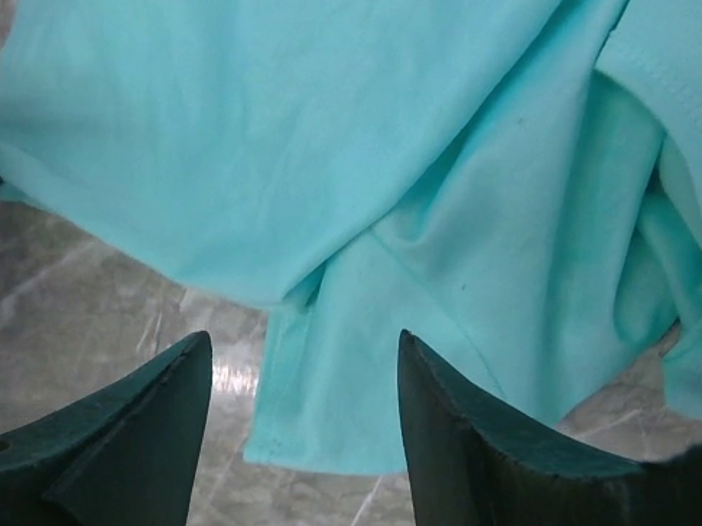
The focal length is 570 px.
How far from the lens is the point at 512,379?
248mm

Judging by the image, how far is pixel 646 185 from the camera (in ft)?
0.801

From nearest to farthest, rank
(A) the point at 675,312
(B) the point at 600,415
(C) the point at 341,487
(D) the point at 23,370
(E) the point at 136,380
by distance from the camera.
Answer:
(E) the point at 136,380
(A) the point at 675,312
(B) the point at 600,415
(C) the point at 341,487
(D) the point at 23,370

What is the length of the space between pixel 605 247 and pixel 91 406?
21.7 cm

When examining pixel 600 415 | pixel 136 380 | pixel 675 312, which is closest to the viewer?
pixel 136 380

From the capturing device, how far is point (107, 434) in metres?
0.081

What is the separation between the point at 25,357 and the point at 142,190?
0.144 meters

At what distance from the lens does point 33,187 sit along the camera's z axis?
318 mm

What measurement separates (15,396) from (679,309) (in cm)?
37.5

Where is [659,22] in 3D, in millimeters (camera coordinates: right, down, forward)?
(120, -93, 227)

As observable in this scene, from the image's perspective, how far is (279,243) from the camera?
26.6 cm

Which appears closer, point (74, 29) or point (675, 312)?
point (675, 312)

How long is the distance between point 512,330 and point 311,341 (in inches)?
3.74

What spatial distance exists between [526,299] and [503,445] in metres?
0.169

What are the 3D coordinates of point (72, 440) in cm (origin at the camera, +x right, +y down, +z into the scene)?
(-3.9, 2.5, 7.7)

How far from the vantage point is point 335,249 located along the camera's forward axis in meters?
0.250

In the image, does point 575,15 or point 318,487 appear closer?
point 575,15

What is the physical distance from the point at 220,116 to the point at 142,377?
8.04 inches

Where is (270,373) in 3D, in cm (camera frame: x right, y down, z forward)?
(-4.3, 5.9, 30.0)

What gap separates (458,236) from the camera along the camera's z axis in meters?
0.241

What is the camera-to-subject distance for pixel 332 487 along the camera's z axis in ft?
0.992

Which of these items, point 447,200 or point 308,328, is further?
point 308,328

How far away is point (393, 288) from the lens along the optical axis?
0.817ft
